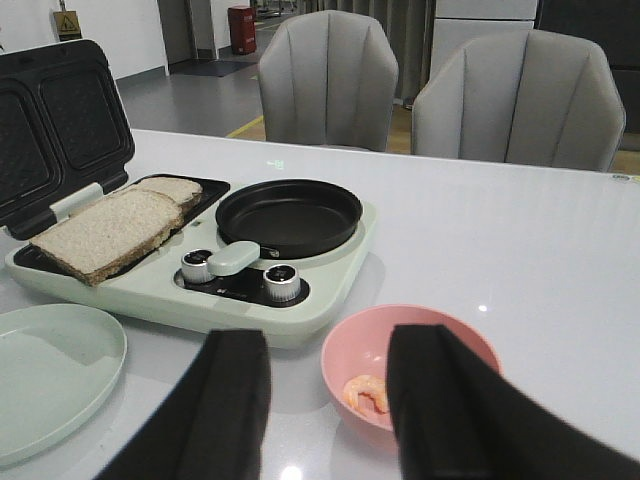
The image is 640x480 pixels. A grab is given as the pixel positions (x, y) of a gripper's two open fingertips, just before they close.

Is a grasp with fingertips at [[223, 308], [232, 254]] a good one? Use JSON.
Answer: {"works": true}

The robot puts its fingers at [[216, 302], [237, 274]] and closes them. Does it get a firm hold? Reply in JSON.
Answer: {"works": false, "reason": "finger_hits_object"}

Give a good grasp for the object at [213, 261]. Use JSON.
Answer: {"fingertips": [[203, 301], [263, 257]]}

